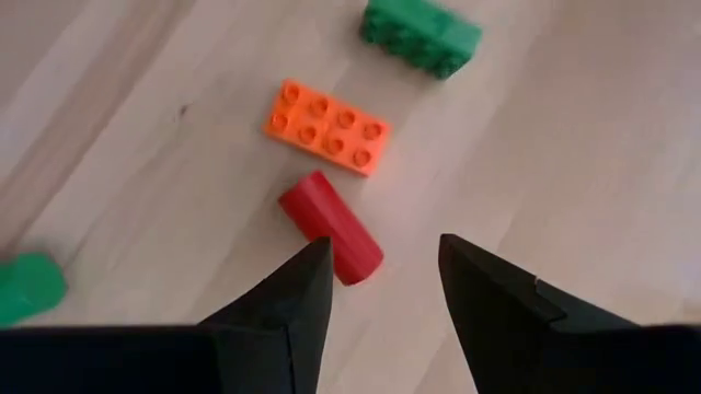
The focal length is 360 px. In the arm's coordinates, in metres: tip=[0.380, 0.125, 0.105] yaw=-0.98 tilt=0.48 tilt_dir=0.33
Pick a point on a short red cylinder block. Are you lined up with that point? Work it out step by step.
Short red cylinder block: at (328, 228)
Where the gripper would land: (350, 247)
Offset right in the image ~ -0.011 m
Offset up in the image ~ 0.010 m
Image right, in the arm's axes = (cos(yaw), sin(yaw)) = (cos(-0.98), sin(-0.98)) = (0.557, -0.830)
Image up, in the arm's axes = (-sin(yaw), cos(yaw)) = (0.830, 0.557)
Move = offset right * image right + offset up * image up = -0.011 * (0.557, -0.830) + 0.010 * (0.830, 0.557) = (0.002, 0.015) m
Target = tip + move = (0.380, 0.125) + (0.002, 0.015) = (0.382, 0.140) m
Distance to move = sqrt(0.002**2 + 0.015**2) = 0.015 m
Lined up (within 0.02 m)? 0.015 < 0.02, so yes
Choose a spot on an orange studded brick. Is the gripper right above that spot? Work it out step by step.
Orange studded brick: at (328, 125)
Where the gripper would land: (350, 247)
Offset right in the image ~ -0.011 m
Offset up in the image ~ 0.065 m
Image right, in the arm's axes = (cos(yaw), sin(yaw)) = (cos(-0.98), sin(-0.98)) = (0.557, -0.830)
Image up, in the arm's axes = (-sin(yaw), cos(yaw)) = (0.830, 0.557)
Move = offset right * image right + offset up * image up = -0.011 * (0.557, -0.830) + 0.065 * (0.830, 0.557) = (0.048, 0.045) m
Target = tip + move = (0.380, 0.125) + (0.048, 0.045) = (0.428, 0.170) m
Distance to move = sqrt(0.048**2 + 0.045**2) = 0.066 m
Lined up (within 0.02 m)? 0.066 >= 0.02, so no
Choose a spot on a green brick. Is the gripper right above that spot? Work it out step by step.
Green brick: at (422, 35)
Where the gripper would land: (350, 247)
Offset right in the image ~ 0.037 m
Offset up in the image ~ 0.113 m
Image right, in the arm's axes = (cos(yaw), sin(yaw)) = (cos(-0.98), sin(-0.98)) = (0.557, -0.830)
Image up, in the arm's axes = (-sin(yaw), cos(yaw)) = (0.830, 0.557)
Move = offset right * image right + offset up * image up = 0.037 * (0.557, -0.830) + 0.113 * (0.830, 0.557) = (0.114, 0.032) m
Target = tip + move = (0.380, 0.125) + (0.114, 0.032) = (0.494, 0.157) m
Distance to move = sqrt(0.114**2 + 0.032**2) = 0.118 m
Lined up (within 0.02 m)? 0.118 >= 0.02, so no
